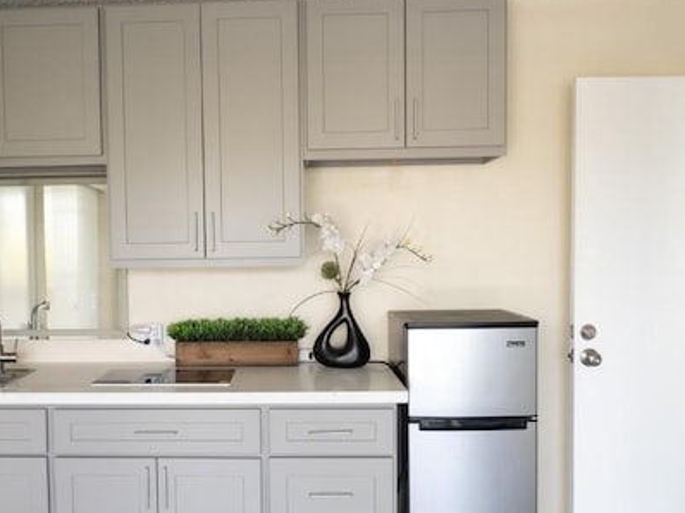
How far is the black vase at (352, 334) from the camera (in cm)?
272.9
